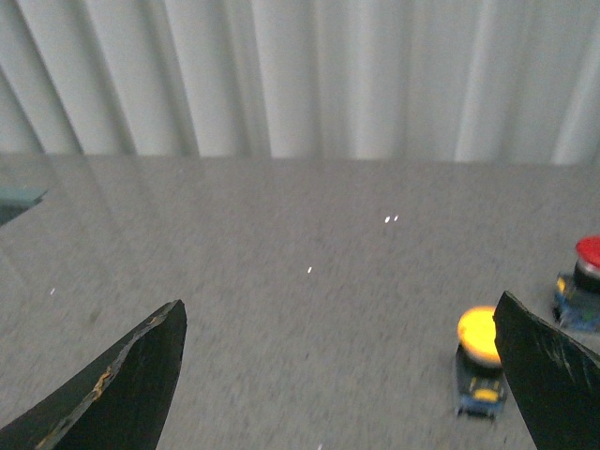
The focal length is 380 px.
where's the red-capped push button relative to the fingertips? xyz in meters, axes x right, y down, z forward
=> (0.201, -0.009, 0.168)
